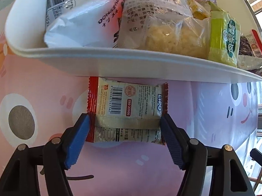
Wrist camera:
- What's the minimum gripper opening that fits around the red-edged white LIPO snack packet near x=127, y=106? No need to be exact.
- 8 centimeters
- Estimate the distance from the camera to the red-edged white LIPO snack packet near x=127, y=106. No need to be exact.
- 12 centimeters
